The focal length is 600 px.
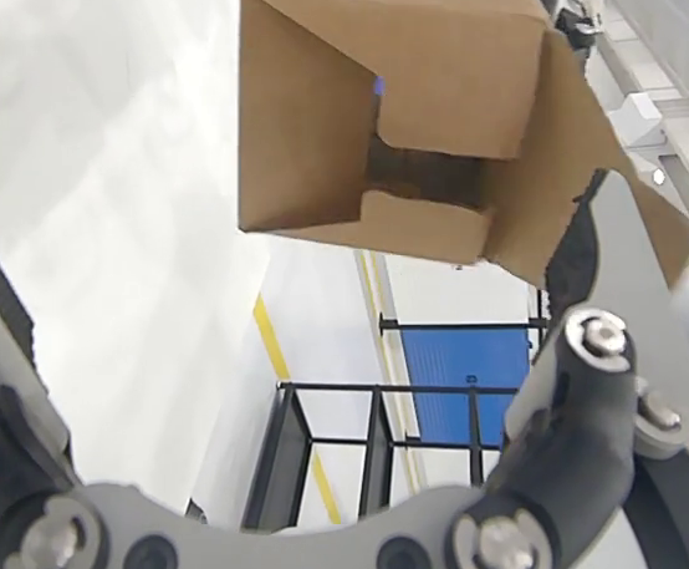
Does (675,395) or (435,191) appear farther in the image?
(435,191)

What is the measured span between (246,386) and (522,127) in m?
2.11

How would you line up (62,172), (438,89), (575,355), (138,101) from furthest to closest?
(138,101), (62,172), (438,89), (575,355)

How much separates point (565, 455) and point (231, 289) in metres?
0.50

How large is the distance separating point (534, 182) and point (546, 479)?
0.10 m

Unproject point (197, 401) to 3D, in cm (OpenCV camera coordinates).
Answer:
(-11.5, 9.0, 48.6)

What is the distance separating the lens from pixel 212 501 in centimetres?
195.2

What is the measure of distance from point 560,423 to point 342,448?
312.1 cm

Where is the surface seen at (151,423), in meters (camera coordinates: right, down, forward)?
(-0.129, 0.092, 0.413)

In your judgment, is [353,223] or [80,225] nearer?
[353,223]

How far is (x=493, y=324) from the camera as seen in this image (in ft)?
12.70

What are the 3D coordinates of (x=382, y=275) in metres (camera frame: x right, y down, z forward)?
(0.243, -0.062, 3.992)

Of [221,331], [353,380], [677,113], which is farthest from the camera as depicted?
[677,113]

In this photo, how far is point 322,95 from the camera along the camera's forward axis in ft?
0.55

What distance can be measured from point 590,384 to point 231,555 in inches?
1.96

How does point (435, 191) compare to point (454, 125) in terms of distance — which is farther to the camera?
point (435, 191)

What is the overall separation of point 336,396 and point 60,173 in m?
2.65

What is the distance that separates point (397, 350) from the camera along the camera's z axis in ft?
13.60

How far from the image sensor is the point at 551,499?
0.242 ft

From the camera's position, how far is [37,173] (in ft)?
0.92

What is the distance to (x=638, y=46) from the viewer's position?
6.09 metres

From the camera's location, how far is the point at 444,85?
153mm

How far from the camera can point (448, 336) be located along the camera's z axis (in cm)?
396.7
